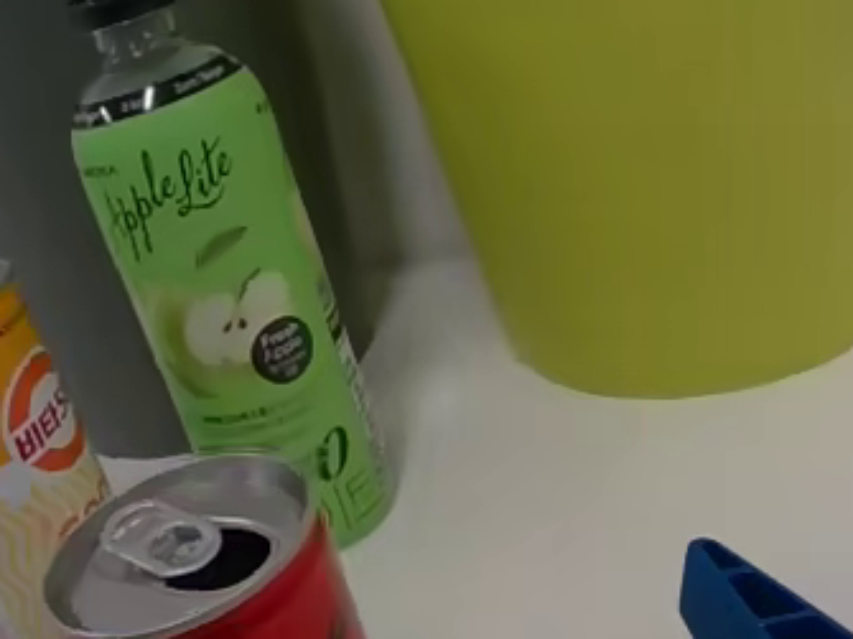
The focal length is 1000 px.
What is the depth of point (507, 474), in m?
0.35
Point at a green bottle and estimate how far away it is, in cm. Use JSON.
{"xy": [187, 176], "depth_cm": 28.9}
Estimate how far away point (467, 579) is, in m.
0.31
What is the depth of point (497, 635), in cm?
28.2
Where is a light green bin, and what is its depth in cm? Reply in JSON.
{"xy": [650, 14], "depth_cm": 29.7}
